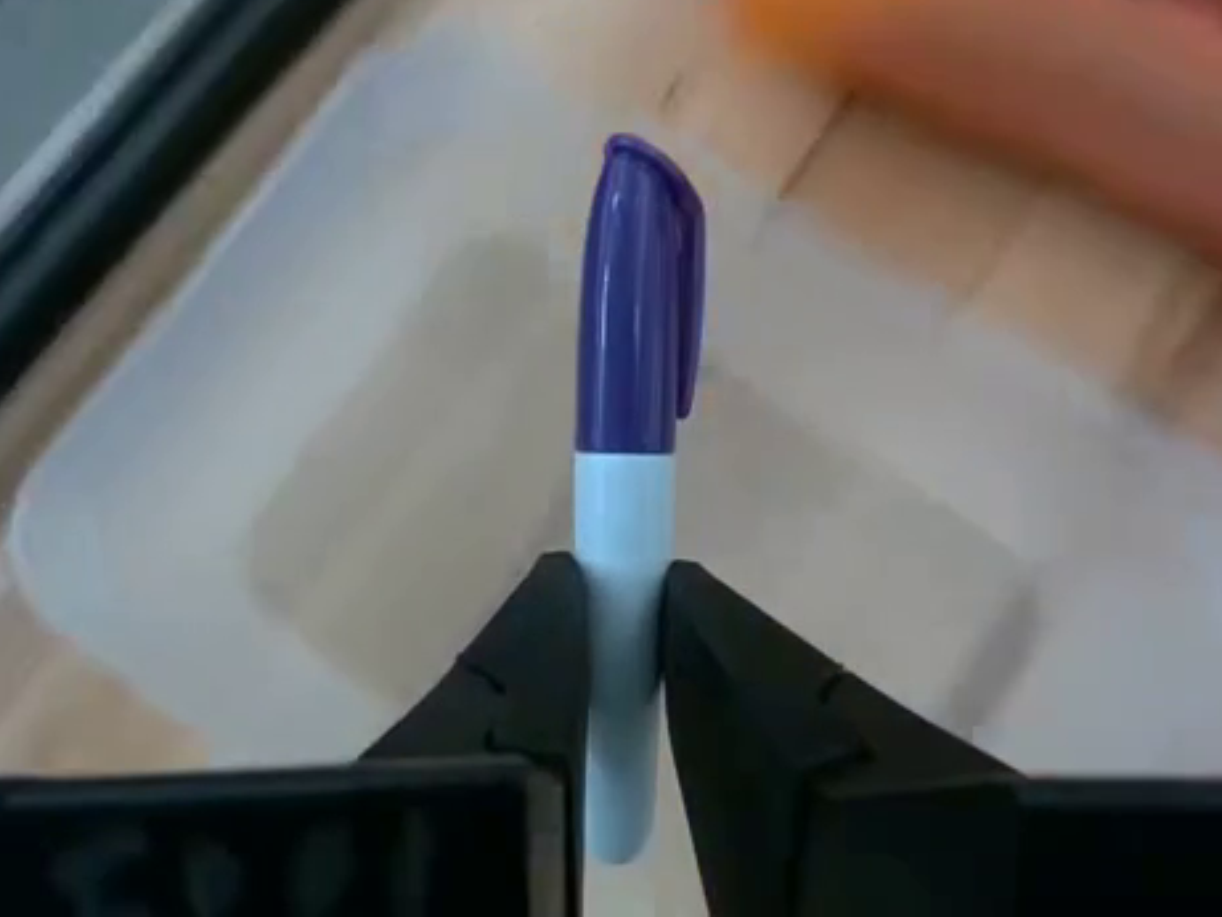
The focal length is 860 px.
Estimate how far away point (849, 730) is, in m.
0.07
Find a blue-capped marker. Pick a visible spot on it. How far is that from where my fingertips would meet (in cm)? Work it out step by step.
Where the fingertips would meet: at (635, 597), depth ≈ 11.0 cm
Blue-capped marker: at (640, 311), depth ≈ 9.9 cm
Forward = object depth - fingertip depth = 9.9 - 11.0 = -1.1 cm
Right of the fingertips ≈ 0.0 cm
Down from the fingertips ≈ -3.5 cm
Straight-line distance = √(forward² + right² + down²) = √((-1.1)² + 0.0² + (-3.5)²) = 3.7 cm
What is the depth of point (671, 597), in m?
0.10
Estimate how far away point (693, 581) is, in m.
0.10
